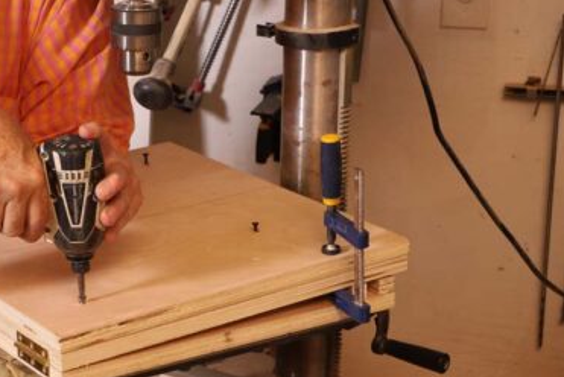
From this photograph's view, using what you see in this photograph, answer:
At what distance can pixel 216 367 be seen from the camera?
1445 mm

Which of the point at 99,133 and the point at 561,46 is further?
the point at 561,46

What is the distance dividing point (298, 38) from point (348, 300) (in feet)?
0.96

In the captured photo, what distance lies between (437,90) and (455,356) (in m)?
0.44

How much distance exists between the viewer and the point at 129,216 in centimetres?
123

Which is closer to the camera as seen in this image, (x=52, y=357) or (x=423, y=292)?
(x=52, y=357)

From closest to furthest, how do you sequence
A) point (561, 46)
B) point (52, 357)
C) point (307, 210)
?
point (52, 357) → point (307, 210) → point (561, 46)

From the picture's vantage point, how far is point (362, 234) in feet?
3.96

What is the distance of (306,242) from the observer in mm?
1277

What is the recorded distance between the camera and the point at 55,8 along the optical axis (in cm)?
146

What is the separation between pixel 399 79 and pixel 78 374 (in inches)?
42.8

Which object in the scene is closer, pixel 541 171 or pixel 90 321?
pixel 90 321

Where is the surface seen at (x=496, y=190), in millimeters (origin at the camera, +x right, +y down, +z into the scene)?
(332, 4, 2091)

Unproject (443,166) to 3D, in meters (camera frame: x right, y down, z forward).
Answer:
(0.25, -0.03, 2.10)

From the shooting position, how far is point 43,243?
127 centimetres

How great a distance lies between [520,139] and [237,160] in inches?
17.3

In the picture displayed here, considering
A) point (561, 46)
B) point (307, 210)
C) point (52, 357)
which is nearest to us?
point (52, 357)

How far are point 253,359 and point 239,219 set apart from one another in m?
0.21

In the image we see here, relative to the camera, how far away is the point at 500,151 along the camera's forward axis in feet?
6.80

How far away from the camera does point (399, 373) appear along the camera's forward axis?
2.22 metres

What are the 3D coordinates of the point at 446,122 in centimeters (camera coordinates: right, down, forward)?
(25, -10, 208)

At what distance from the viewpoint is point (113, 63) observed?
1.48 meters

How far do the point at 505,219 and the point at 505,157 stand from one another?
0.33 feet
